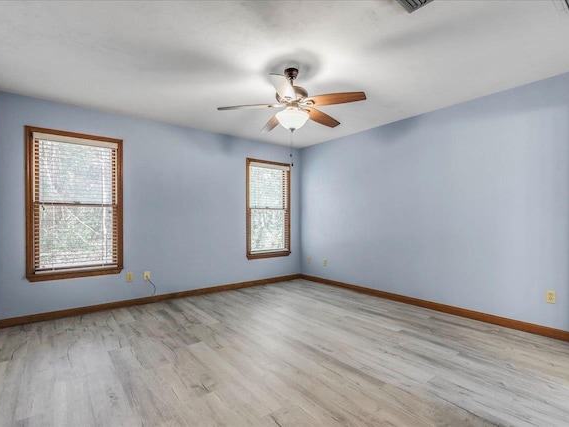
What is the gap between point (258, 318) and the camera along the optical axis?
3.55 metres

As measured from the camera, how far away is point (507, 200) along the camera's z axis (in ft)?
10.6

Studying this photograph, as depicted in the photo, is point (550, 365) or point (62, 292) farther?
point (62, 292)

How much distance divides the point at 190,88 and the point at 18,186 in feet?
7.15

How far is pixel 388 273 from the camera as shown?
4390 millimetres

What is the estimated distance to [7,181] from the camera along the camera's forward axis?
3.36m

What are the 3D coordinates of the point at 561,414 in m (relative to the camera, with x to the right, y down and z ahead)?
(1.63, 1.18, 1.78)

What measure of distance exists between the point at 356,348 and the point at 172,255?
114 inches

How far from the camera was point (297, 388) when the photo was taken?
2077 millimetres

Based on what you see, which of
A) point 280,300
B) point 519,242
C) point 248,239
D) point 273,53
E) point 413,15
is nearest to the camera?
point 413,15

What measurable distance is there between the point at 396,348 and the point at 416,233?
6.02 ft

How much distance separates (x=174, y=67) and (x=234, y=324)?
2.60 m

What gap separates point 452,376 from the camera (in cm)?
220

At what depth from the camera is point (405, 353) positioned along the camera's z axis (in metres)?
2.58

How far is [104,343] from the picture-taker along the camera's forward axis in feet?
9.39

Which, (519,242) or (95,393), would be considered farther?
(519,242)

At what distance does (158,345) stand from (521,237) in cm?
372

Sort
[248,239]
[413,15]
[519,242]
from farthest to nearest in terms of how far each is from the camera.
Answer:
1. [248,239]
2. [519,242]
3. [413,15]

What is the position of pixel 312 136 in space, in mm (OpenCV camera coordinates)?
(466, -1272, 5085)

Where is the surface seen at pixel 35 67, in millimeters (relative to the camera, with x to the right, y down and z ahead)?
(-2213, -1299, 2793)

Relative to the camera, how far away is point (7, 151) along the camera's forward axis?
11.1 ft

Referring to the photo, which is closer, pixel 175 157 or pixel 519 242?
pixel 519 242

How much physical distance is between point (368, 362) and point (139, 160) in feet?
12.0
